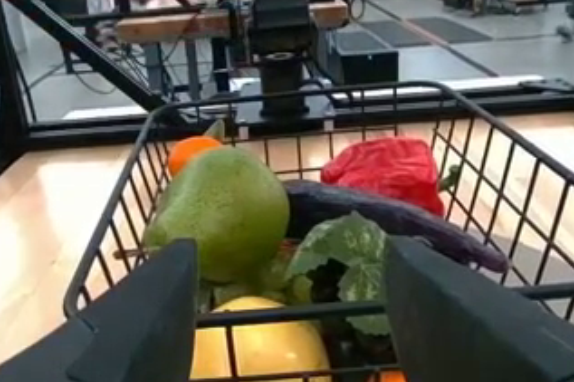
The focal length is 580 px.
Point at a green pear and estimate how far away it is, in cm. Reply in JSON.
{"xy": [216, 212], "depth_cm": 30.7}
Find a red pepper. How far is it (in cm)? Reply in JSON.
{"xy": [384, 169], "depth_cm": 37.5}
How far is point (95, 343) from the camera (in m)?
0.06
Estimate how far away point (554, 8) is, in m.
5.79
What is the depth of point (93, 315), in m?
0.07
